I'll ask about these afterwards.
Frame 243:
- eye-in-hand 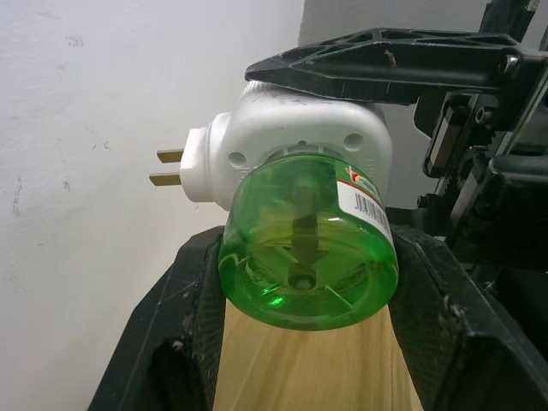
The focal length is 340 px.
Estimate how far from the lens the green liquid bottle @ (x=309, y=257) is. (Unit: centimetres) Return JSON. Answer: {"estimate_cm": 7.4}
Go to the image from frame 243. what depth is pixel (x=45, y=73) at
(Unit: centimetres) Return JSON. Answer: {"estimate_cm": 16.6}
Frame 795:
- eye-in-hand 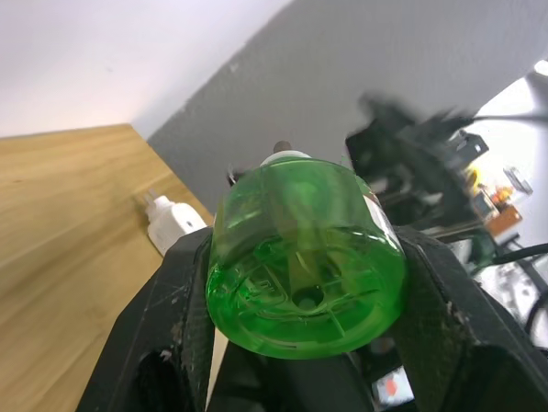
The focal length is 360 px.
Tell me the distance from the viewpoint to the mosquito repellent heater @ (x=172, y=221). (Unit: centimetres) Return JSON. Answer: {"estimate_cm": 38.8}
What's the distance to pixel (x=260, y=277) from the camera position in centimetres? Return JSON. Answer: {"estimate_cm": 7.5}
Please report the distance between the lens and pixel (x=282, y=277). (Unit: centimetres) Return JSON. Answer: {"estimate_cm": 7.5}
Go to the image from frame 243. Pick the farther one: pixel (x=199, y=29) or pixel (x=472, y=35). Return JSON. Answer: {"estimate": "pixel (x=199, y=29)"}
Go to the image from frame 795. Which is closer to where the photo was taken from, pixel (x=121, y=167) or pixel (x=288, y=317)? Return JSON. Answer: {"estimate": "pixel (x=288, y=317)"}
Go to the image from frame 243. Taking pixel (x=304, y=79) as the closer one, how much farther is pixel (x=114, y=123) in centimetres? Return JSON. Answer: {"estimate_cm": 12.8}
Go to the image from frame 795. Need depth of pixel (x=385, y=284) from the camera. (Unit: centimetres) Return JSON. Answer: {"estimate_cm": 7.6}
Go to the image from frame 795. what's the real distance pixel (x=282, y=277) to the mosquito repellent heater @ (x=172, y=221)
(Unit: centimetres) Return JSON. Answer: {"estimate_cm": 33.3}
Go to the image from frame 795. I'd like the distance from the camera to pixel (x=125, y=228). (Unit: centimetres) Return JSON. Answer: {"estimate_cm": 37.5}
